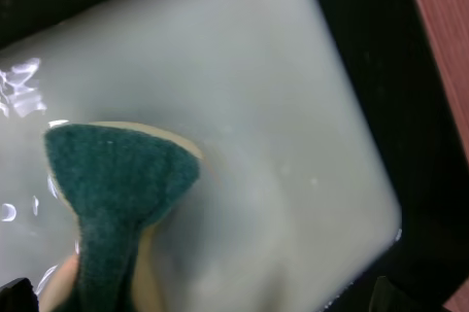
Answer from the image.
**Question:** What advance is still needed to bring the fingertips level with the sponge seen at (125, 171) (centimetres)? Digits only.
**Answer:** 1.7

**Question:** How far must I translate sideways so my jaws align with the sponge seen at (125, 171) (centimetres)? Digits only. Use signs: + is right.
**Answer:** -2.2

